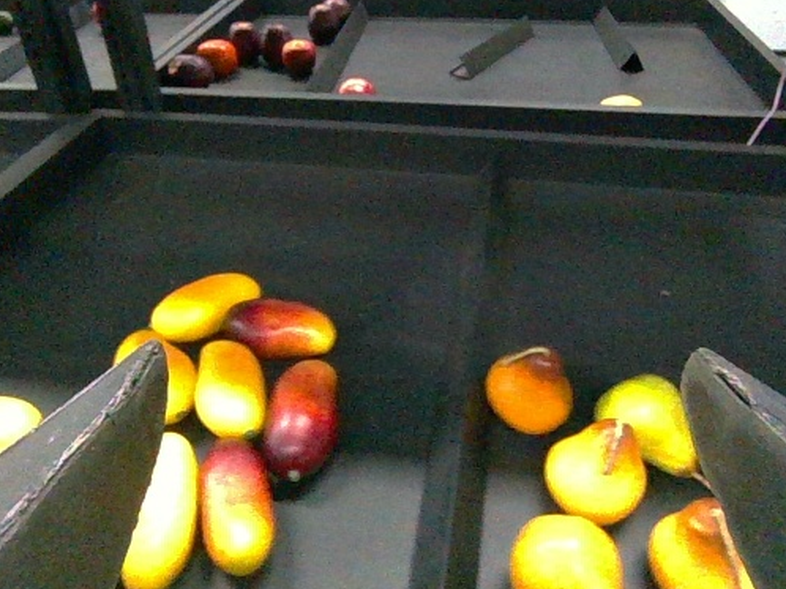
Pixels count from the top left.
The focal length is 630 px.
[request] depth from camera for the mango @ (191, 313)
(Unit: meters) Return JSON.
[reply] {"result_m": 0.667}
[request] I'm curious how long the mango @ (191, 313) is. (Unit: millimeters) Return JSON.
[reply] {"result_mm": 120}
